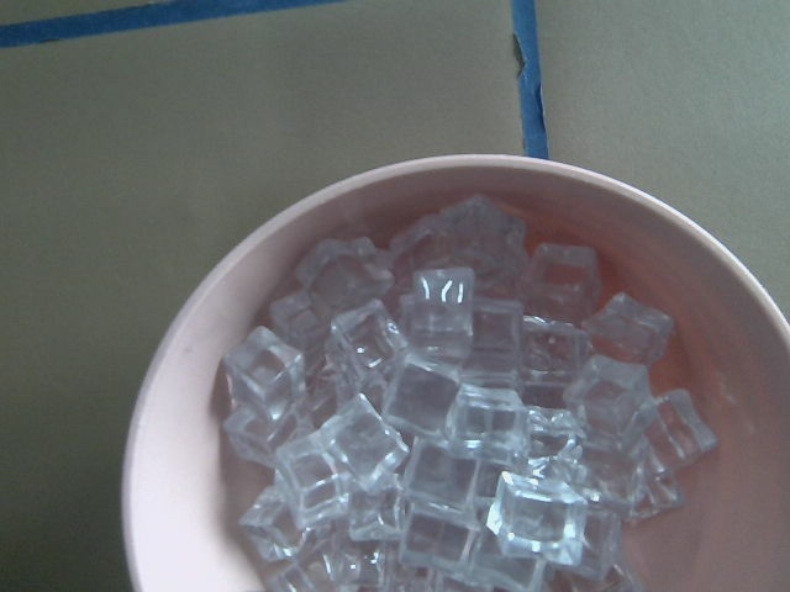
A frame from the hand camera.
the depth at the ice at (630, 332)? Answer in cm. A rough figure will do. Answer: Estimated at 20cm.
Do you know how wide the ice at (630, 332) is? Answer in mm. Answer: Maybe 27mm.
